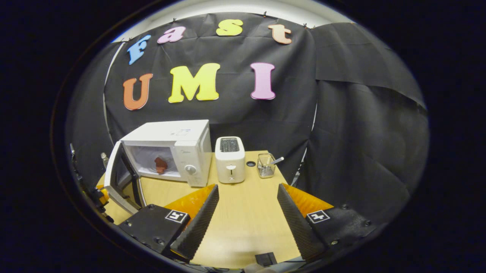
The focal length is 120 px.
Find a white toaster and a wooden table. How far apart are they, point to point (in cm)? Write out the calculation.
White toaster: at (229, 159), depth ≈ 47.5 cm
Wooden table: at (243, 216), depth ≈ 36.1 cm
Offset across the image ≈ 23.4 cm
Depth offset = 47.5 − 36.1 = 11.4 cm
Distance = √(offset across the image² + depth offset²) = √(23.4² + 11.4²) = 26.0 cm
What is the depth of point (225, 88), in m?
0.75
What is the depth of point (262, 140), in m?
0.92
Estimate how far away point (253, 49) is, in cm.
65.0
